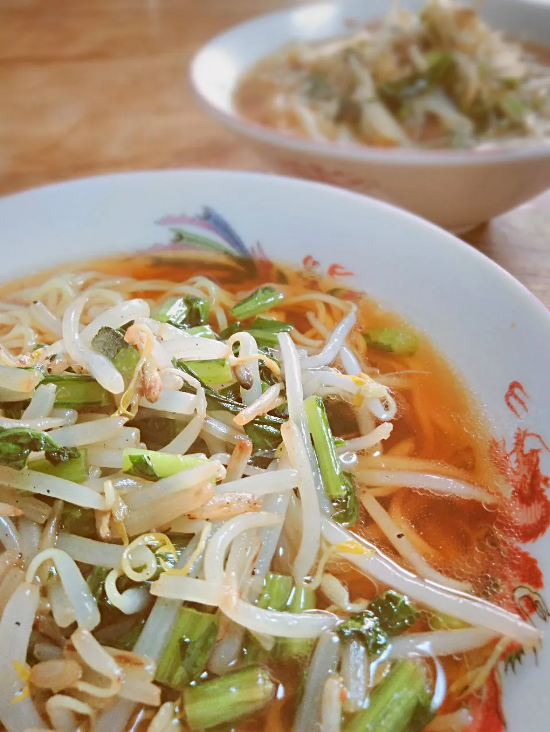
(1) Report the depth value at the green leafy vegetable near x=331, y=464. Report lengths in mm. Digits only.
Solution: 212
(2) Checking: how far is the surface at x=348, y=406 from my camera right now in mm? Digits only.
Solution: 233
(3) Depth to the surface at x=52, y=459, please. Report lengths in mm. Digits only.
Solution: 199
